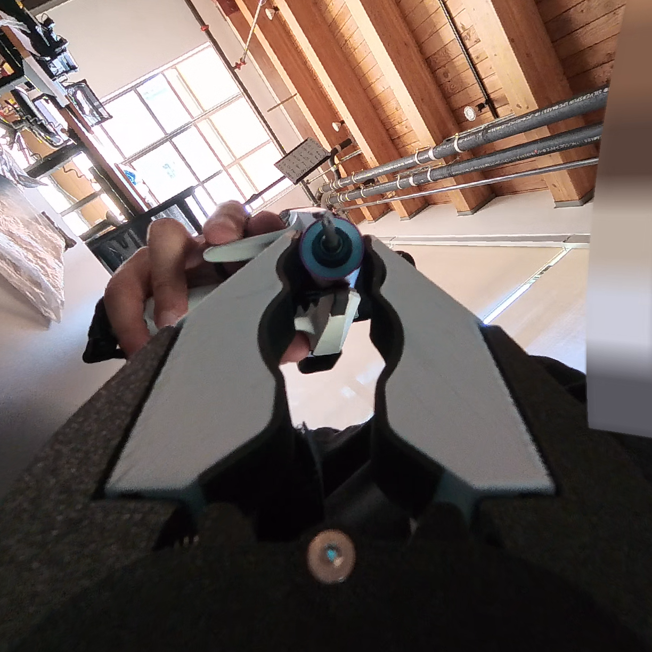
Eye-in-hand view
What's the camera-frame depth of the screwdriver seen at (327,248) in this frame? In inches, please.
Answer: 5.1 in.
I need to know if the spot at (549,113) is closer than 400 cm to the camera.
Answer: Yes.
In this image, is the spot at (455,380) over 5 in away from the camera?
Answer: No.
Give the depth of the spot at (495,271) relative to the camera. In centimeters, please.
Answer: 300.0 cm.
